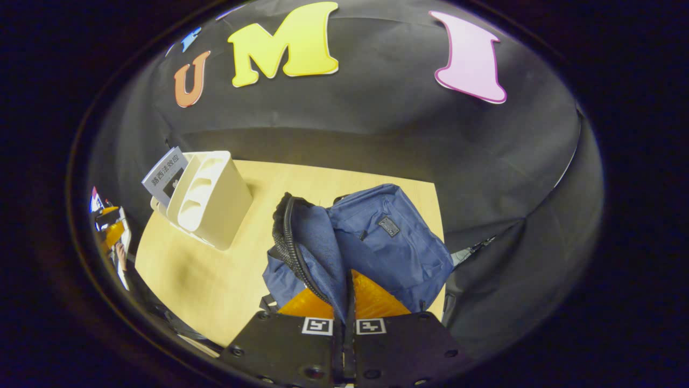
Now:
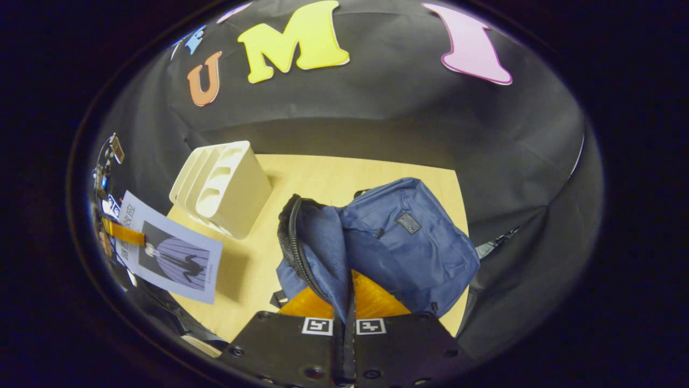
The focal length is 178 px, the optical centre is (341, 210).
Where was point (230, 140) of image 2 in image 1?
[210, 148]
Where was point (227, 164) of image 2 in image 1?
[208, 176]
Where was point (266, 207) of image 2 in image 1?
[247, 217]
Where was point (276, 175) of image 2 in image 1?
[256, 185]
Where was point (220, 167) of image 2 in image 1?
[201, 178]
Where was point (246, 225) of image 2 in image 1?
[229, 236]
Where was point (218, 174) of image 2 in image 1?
[199, 184]
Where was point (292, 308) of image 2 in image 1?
on the gripper
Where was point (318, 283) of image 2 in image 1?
on the gripper
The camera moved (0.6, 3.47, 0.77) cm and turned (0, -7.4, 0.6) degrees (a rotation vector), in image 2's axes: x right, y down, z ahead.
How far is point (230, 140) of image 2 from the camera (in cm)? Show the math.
Same point in image 1: (210, 148)
Lens distortion: too large to triangulate
Estimated depth ≈ 54.3 cm
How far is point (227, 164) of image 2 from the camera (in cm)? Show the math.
Same point in image 1: (208, 176)
Lens distortion: too large to triangulate
Estimated depth ≈ 35.3 cm
